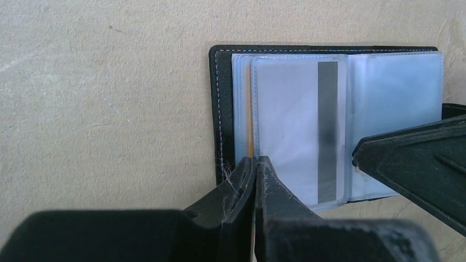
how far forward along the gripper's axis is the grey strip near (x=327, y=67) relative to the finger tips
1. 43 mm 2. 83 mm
1. 43 mm
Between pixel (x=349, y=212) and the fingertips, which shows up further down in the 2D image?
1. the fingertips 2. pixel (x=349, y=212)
2. pixel (x=349, y=212)
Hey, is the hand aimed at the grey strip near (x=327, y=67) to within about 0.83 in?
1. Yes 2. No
2. No
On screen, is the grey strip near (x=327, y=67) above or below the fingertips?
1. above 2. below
1. above
